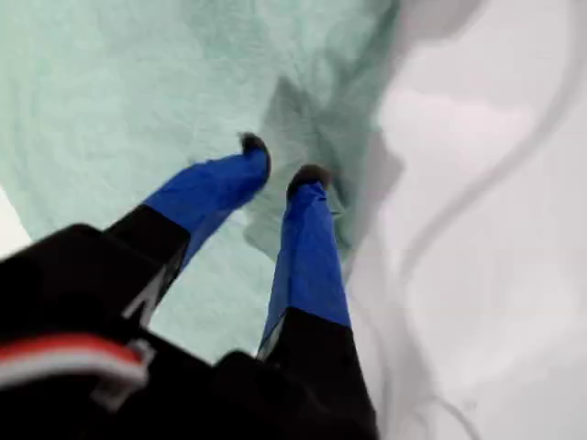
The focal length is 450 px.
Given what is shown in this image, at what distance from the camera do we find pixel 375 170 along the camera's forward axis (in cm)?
22.0

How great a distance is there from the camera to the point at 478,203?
197 mm

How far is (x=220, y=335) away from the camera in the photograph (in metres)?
0.32

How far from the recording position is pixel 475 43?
0.17m

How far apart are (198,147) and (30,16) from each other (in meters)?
0.15

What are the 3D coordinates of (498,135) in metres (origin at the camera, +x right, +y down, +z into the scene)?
(0.083, -0.034, 0.181)

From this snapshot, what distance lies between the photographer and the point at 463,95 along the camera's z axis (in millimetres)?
182

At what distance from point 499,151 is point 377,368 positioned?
0.473 ft

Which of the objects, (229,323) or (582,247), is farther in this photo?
(229,323)

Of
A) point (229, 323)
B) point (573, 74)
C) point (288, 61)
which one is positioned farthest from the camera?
point (229, 323)

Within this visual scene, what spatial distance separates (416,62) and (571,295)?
0.12 meters

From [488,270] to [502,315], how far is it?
25mm

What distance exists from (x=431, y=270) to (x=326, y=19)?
12.9 cm

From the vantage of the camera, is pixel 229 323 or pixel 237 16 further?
pixel 229 323

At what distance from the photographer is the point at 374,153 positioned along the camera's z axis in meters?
0.21

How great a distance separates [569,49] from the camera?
0.15 metres

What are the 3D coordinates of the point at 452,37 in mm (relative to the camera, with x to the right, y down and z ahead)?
(62, -70, 174)

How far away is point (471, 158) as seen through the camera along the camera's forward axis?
19.1 cm

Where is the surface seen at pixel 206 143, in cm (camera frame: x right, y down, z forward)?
(-4.9, -4.5, 26.3)

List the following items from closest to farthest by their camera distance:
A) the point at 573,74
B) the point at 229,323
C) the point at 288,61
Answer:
the point at 573,74, the point at 288,61, the point at 229,323

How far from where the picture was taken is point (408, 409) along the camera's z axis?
26.5cm

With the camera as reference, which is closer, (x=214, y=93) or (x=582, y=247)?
(x=582, y=247)

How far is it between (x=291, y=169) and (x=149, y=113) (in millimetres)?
103
